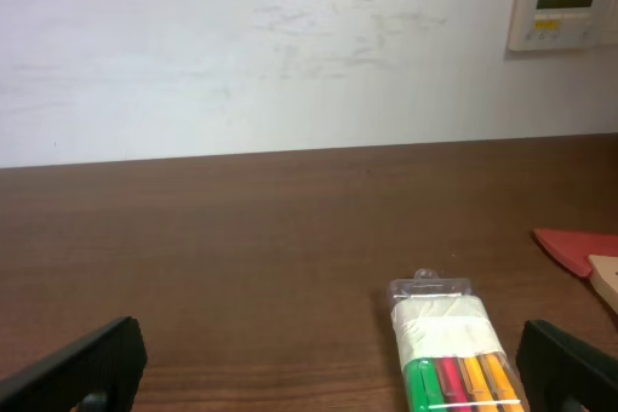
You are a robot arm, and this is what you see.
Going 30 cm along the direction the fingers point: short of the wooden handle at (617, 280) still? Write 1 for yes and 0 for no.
0
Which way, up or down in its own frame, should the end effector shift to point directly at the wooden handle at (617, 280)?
down
